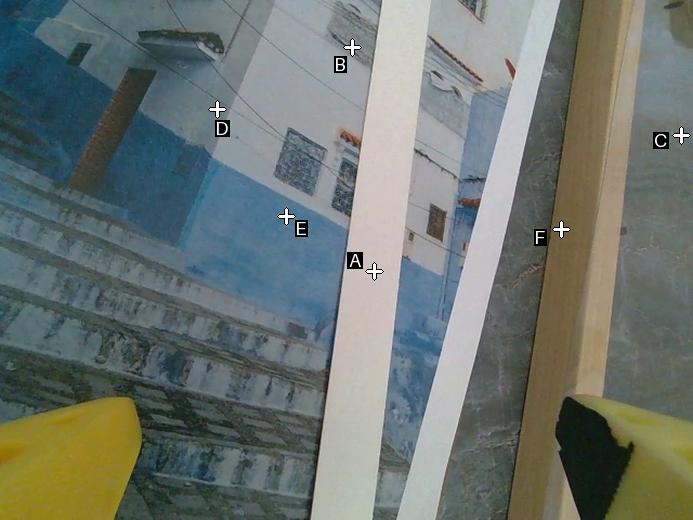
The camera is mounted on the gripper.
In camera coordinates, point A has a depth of 0.168 metres.
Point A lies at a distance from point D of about 0.082 metres.
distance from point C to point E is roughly 0.300 metres
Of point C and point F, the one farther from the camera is point C.
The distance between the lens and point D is 0.146 metres.
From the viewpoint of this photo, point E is 0.154 metres away.
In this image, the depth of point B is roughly 0.173 metres.
